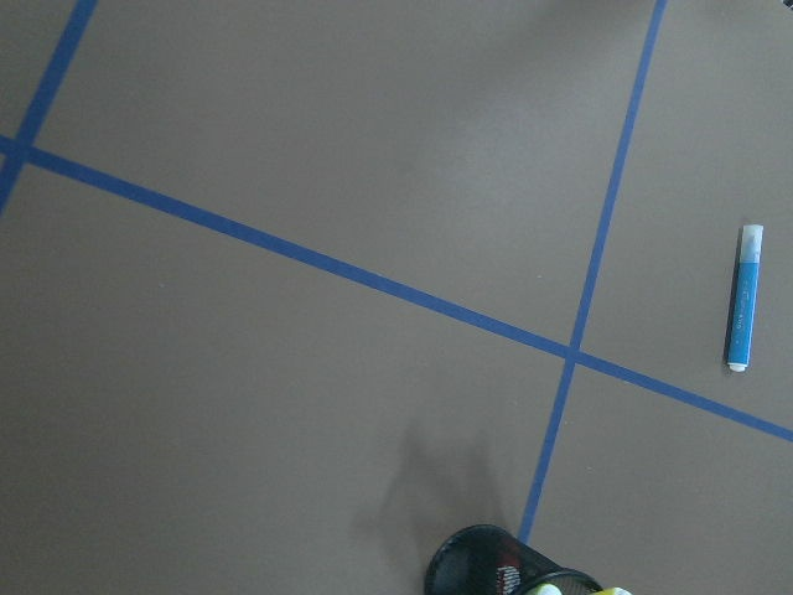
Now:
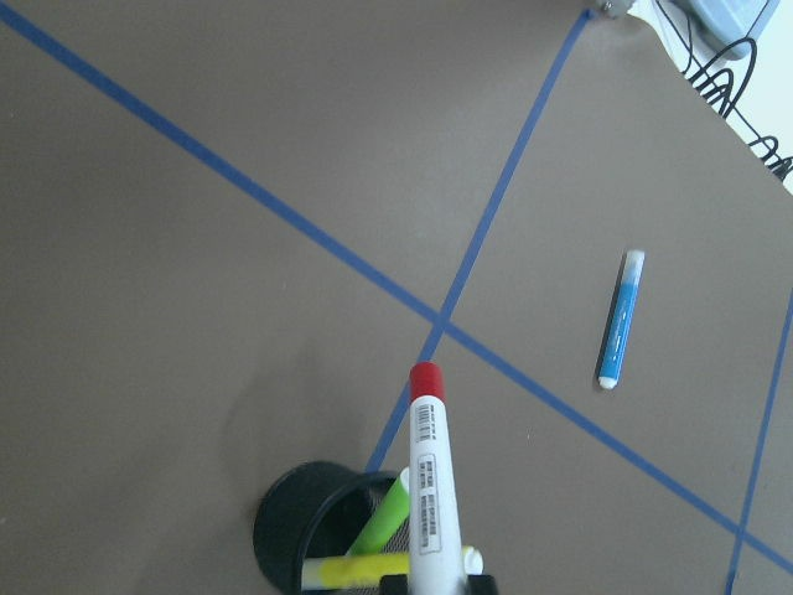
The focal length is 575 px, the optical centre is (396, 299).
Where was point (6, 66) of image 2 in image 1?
[137, 231]
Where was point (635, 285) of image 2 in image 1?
[755, 263]
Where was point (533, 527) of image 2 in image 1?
[681, 520]
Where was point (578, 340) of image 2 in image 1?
[703, 331]
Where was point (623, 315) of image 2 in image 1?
[746, 296]
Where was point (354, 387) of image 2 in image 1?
[504, 439]
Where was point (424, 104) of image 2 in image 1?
[520, 132]
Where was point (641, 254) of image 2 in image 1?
[758, 228]
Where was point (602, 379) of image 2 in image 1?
[732, 365]
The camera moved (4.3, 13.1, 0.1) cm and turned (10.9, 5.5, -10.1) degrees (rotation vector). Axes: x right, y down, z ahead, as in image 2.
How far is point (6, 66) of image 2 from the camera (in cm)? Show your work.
Match in image 1: (137, 231)
Lens distortion: small
With the camera's turn undone = (137, 231) rotated by (-10.9, -5.5, 10.1) degrees = (78, 289)
Disparity in y = 289 − 66 = 223 px
Pixels from centre = 289 − 299 = -10 px
Depth = (focal length × move down − pixels from centre × move ahead) ÷ disparity = (575 × 13.1 − (-10) × 0.1) ÷ 223 = (7532.5 − (-1)) ÷ 223 = 7533.5 ÷ 223 = 33.8 cm
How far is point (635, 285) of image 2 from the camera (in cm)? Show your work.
Match in image 1: (755, 263)
Lens distortion: small
With the camera's turn undone = (755, 263) rotated by (-10.9, -5.5, 10.1) degrees = (679, 428)
Disparity in y = 428 − 285 = 143 px
Pixels from centre = 428 − 299 = 129 px
Depth = (focal length × move down − pixels from centre × move ahead) ÷ disparity = (575 × 13.1 − 129 × 0.1) ÷ 143 = (7532.5 − 12.9) ÷ 143 = 7519.6 ÷ 143 = 52.6 cm
